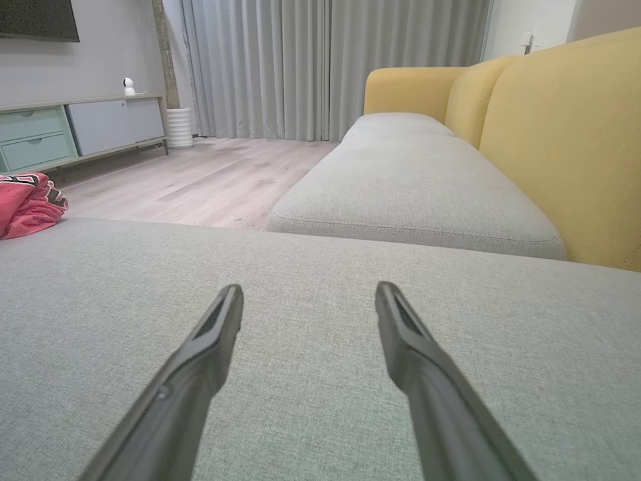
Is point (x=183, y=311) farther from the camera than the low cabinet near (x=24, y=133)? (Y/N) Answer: N
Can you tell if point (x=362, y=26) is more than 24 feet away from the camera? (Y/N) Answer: N
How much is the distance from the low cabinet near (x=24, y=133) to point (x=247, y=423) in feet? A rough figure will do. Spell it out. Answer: Eight feet
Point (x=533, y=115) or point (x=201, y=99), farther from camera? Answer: Point (x=201, y=99)
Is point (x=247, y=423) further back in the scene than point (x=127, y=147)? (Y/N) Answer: N
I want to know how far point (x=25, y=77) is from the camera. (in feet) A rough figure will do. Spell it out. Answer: Seven feet
